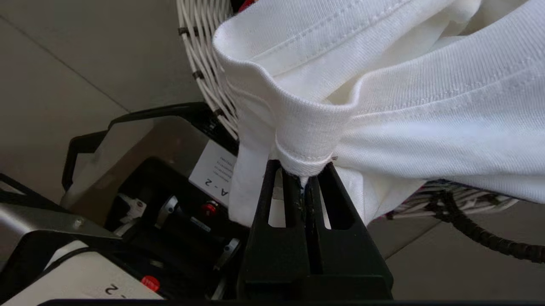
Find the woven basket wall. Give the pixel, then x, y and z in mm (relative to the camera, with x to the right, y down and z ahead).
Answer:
[200, 64], at (-71, -89, 275)

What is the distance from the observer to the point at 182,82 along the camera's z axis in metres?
0.663

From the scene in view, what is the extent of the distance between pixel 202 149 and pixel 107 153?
203 mm

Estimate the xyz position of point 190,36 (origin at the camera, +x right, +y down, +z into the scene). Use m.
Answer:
(-0.079, -0.113, 0.268)

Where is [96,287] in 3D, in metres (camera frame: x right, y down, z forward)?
(-0.174, 0.132, 0.273)

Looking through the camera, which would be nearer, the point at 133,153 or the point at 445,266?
the point at 133,153

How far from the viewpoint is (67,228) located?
1.024ft

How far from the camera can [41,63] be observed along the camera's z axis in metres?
0.747

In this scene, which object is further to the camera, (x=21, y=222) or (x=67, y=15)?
(x=67, y=15)

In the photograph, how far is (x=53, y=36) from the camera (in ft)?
2.309

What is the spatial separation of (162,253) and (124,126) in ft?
0.688

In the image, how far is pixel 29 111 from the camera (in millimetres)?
845

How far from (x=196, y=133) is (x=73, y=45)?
0.550 meters

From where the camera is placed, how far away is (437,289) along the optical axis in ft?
2.337

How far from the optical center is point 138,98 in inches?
28.33

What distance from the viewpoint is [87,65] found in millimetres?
715

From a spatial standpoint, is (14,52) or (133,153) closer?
(133,153)

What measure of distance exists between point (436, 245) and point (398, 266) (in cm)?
11.4

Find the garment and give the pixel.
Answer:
[383, 85]
